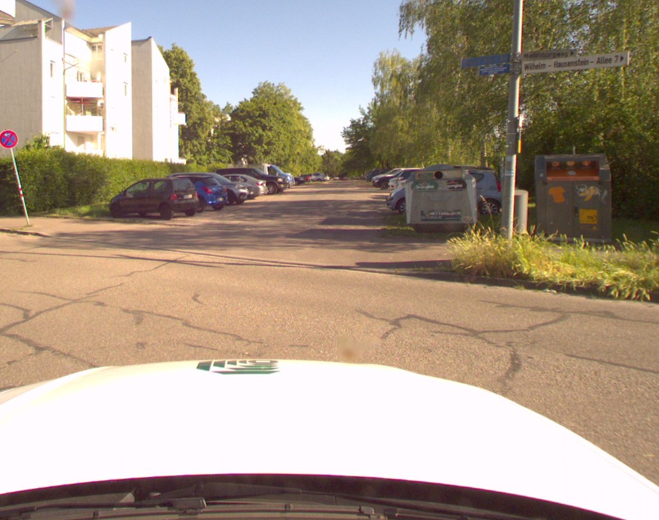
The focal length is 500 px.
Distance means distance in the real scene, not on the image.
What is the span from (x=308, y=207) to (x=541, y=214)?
1016cm

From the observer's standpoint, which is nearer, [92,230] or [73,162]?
[92,230]

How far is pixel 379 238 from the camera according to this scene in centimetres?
1185

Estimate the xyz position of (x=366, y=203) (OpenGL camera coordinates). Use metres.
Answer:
(1.40, 2.43, -21.82)

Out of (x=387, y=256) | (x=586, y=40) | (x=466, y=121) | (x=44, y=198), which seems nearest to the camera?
(x=387, y=256)

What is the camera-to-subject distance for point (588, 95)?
1431 cm

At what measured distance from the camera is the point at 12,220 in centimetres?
1643

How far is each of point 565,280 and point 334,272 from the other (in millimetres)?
3244

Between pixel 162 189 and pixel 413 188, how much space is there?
890 centimetres

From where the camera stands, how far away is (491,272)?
8331 mm

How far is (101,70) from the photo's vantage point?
3791 centimetres

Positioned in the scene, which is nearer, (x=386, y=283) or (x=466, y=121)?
(x=386, y=283)

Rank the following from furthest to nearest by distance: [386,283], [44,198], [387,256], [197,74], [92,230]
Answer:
1. [197,74]
2. [44,198]
3. [92,230]
4. [387,256]
5. [386,283]

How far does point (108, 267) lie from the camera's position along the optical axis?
8417 mm

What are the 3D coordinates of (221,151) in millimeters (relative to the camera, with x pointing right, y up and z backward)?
(-16616, 16023, -72690)

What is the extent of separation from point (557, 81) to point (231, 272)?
12.3 meters

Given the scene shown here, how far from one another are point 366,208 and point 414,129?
2985cm

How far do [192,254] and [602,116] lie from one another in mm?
11780

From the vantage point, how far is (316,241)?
38.6ft

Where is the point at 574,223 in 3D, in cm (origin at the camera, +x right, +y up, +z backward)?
(463, 80, -1091)

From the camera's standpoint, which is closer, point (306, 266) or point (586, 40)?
point (306, 266)

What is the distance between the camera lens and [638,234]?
11.8 m

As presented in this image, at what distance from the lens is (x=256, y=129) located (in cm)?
7215
